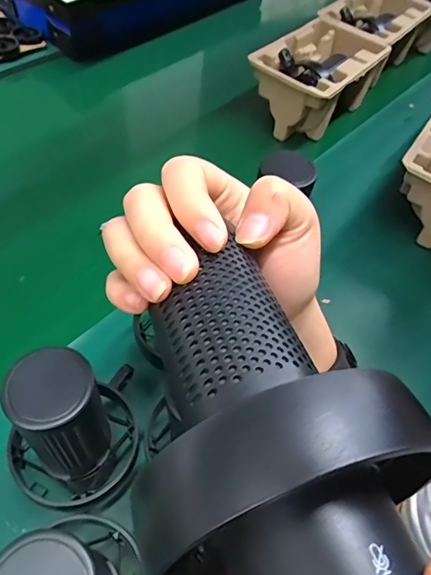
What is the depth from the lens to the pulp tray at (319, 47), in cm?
74.2
